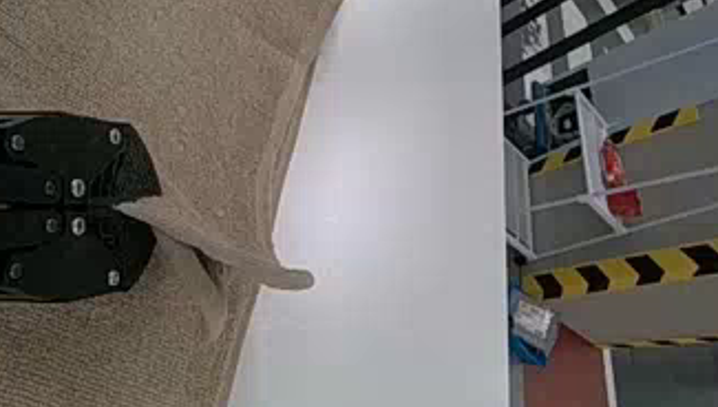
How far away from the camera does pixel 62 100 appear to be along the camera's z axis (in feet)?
0.701

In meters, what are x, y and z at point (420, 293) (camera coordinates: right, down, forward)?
(0.046, 0.068, 0.369)

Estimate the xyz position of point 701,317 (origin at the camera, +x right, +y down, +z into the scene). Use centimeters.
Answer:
(147.3, 49.2, 217.1)

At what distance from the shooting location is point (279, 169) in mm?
294

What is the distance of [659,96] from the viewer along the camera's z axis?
2.223m

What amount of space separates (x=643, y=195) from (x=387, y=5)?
6.396 feet

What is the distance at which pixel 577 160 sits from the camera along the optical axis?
236.9 cm

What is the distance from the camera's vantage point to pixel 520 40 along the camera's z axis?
3.062m

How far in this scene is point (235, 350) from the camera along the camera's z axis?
240 mm

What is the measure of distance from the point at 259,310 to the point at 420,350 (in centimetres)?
14.0

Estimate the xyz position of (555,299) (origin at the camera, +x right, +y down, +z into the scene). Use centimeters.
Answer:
(87.7, 43.2, 221.8)

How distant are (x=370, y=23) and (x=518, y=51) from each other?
9.241 feet

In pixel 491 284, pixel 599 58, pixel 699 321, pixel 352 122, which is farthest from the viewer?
pixel 599 58

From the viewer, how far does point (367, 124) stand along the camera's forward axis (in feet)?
1.263

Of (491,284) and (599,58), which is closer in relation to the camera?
(491,284)

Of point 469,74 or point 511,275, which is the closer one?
point 469,74

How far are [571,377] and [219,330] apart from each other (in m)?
2.536

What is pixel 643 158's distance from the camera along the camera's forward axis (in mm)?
2172

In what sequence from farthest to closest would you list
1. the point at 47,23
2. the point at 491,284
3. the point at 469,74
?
1. the point at 469,74
2. the point at 491,284
3. the point at 47,23

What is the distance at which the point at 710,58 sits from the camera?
2113mm

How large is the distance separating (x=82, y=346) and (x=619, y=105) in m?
2.597

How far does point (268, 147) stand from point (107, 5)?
11.5 cm

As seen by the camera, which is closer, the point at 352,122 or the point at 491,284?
the point at 352,122
